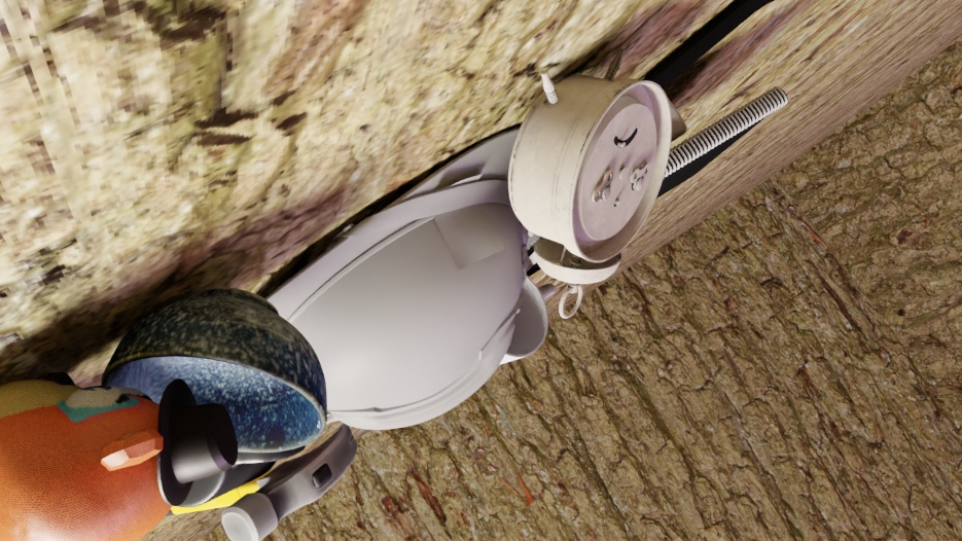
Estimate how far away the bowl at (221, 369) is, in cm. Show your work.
Edge pixels: (137, 321), (325, 426)
Physical span: about 11.2 cm
Apparent span = sqrt((325 - 137)^2 + (426 - 321)^2) = 215 px
Focal length: about 940 px
Distance = focal length * physical span / apparent span = 940 * 11.2 / 215 = 49.0 cm
